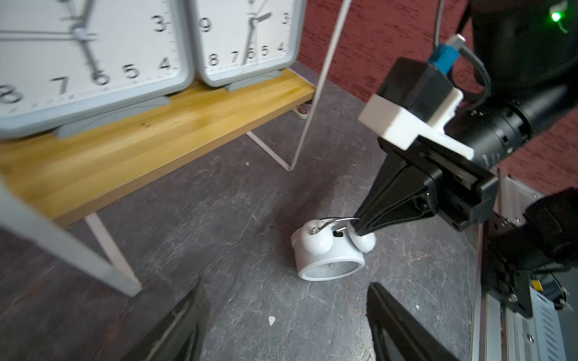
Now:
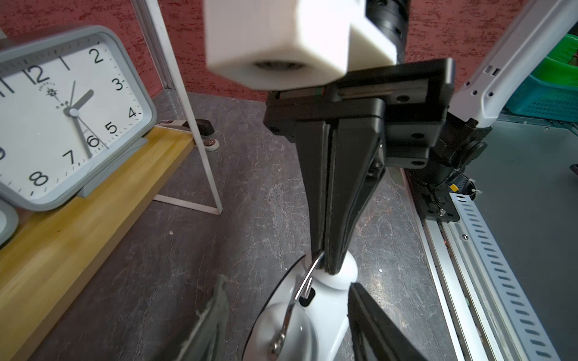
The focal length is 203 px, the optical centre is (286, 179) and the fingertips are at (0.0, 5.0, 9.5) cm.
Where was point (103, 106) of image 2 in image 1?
[269, 30]
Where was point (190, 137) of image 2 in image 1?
[312, 89]
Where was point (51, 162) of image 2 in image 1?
[224, 52]
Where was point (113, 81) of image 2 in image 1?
[284, 14]
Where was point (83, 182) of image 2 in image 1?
[233, 80]
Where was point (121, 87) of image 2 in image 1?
[286, 22]
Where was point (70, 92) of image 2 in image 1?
[260, 6]
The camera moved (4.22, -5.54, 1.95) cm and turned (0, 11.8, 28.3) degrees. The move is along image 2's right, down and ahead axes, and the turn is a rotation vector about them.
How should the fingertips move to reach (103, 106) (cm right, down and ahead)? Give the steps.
Same point in image 1: (269, 30)
Lens distortion: small, but non-square pixels can throw off triangulation
Depth by eye: about 20.3 cm
Right of the camera: about -18.4 cm
Down from the camera: about -6.8 cm
Offset = (right, down, depth) - fingertips = (-18.4, -6.8, 20.3) - (0.0, 5.0, 9.5) = (-18.4, -11.8, 10.8) cm
If I closed now, would that point be between the fingertips? no
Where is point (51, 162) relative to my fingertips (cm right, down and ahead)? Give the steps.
Same point in image 1: (224, 52)
Lens distortion: small, but non-square pixels can throw off triangulation
Depth by eye: about 17.0 cm
Right of the camera: about -19.8 cm
Down from the camera: about -1.3 cm
Offset = (right, down, depth) - fingertips = (-19.8, -1.3, 17.0) - (0.0, 5.0, 9.5) = (-19.8, -6.3, 7.5) cm
If I closed now, would that point be between the fingertips? no
